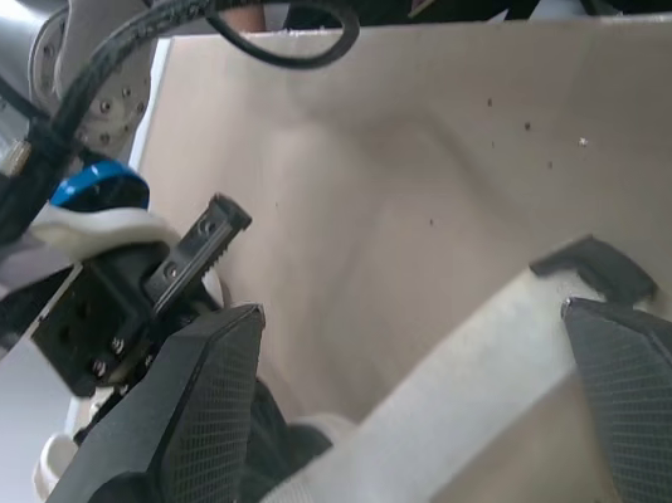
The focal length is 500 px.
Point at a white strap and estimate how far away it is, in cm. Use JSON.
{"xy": [506, 357], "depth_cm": 11.5}
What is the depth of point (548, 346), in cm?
10.9
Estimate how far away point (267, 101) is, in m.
0.295
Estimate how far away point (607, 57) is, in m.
0.117
